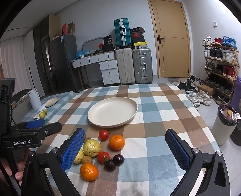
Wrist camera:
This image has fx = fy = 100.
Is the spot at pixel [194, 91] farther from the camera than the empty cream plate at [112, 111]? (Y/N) Y
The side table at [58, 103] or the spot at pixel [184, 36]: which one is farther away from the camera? the spot at pixel [184, 36]
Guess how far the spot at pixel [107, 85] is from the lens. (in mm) 2067 millimetres
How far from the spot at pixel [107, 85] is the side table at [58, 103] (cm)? 132.1 centimetres
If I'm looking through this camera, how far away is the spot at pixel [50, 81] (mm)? 2220 millimetres
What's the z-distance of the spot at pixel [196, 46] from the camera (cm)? 157.0 centimetres
